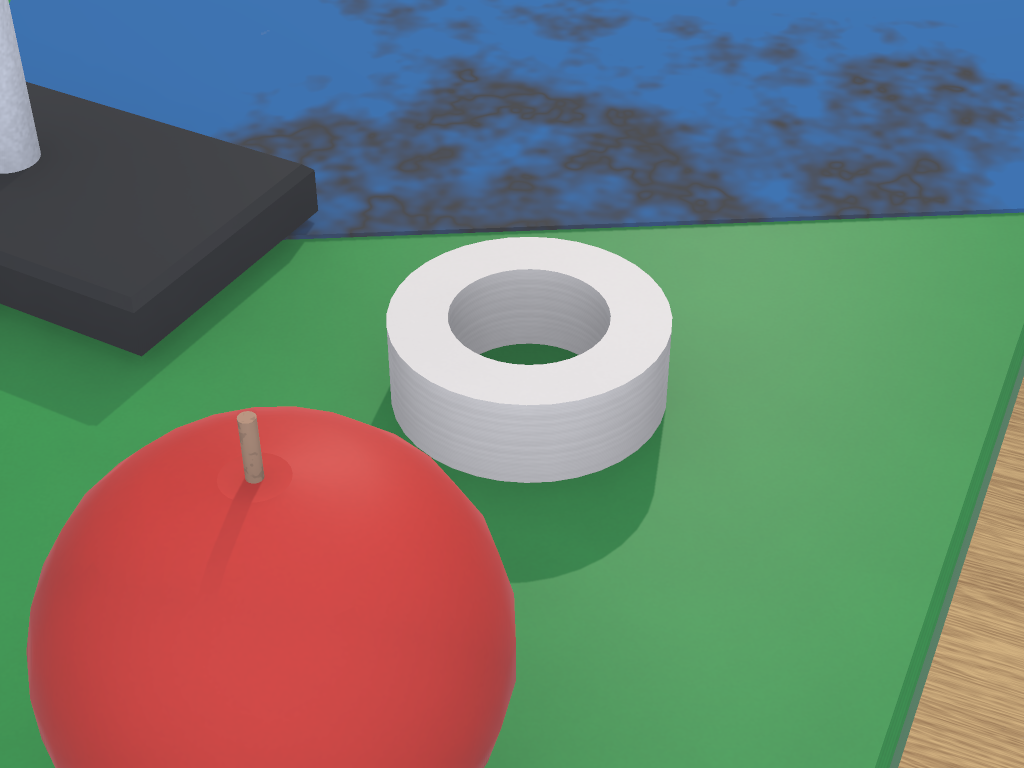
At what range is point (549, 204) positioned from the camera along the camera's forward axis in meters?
0.378

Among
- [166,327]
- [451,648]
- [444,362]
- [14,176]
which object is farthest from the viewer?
[14,176]

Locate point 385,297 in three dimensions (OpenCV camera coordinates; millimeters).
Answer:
(-28, -19, 350)

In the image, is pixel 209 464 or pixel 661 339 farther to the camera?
pixel 661 339

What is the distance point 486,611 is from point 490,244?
13.3 cm

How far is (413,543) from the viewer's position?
0.207 metres

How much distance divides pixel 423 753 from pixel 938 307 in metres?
0.188

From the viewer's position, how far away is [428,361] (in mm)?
301

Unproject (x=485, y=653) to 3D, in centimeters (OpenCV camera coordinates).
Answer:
(-0.4, 3.6, 21.2)

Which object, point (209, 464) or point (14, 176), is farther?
point (14, 176)

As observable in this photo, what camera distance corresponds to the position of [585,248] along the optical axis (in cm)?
33.1

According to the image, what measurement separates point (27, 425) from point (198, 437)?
0.367 feet

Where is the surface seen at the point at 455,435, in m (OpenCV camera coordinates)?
(-0.011, 0.010, 0.300)

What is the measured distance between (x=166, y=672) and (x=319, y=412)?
4.7 cm

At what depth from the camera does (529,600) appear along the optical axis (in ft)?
0.914

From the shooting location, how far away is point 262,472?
8.18 inches

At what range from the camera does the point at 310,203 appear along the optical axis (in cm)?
36.9

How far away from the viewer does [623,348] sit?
0.997ft

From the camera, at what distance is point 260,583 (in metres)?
0.198

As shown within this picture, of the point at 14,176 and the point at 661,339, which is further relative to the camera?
the point at 14,176

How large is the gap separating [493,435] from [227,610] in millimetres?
106

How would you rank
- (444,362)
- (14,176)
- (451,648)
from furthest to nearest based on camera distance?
(14,176) > (444,362) > (451,648)

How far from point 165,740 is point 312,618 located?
0.023 meters
